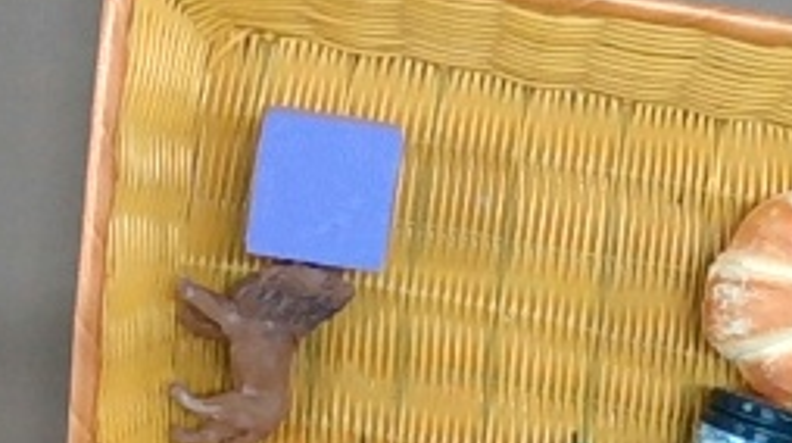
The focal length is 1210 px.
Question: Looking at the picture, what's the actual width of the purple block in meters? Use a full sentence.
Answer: The real-world width of the purple block is close to 0.061 metres.

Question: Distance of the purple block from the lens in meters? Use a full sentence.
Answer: From the viewpoint of this photo, the purple block is 0.513 metres away.

